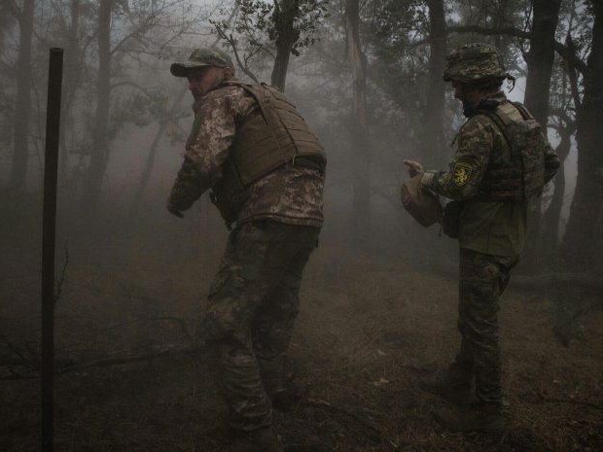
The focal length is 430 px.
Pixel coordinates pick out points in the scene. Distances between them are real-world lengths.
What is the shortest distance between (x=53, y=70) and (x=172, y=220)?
8817mm

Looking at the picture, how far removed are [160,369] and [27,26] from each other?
926 centimetres

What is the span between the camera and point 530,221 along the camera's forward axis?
682 cm

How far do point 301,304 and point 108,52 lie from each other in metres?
8.13

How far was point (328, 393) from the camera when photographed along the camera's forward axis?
326 cm

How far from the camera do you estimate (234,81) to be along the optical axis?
2.69 m

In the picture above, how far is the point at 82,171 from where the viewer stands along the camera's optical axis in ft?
32.4

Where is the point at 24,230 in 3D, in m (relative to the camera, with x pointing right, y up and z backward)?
(-5.21, -0.09, -7.69)

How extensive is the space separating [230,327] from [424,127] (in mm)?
7436

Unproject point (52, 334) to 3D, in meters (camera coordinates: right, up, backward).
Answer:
(-1.05, -0.46, -1.73)

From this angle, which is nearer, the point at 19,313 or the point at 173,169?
the point at 19,313

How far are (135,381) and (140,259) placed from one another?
430 centimetres

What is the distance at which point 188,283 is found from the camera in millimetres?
5925

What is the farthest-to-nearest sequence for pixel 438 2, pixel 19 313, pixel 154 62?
pixel 154 62
pixel 438 2
pixel 19 313

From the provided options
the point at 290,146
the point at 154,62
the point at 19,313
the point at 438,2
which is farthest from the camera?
the point at 154,62

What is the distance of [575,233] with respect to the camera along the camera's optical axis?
6.97m

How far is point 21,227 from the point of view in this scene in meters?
7.74

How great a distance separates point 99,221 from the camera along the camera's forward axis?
9.24 m

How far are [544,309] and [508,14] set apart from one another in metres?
6.75

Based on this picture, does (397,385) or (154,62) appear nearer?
(397,385)

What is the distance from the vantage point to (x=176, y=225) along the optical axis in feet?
31.5

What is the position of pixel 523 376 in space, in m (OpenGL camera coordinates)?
(1.78, -1.22, -3.70)
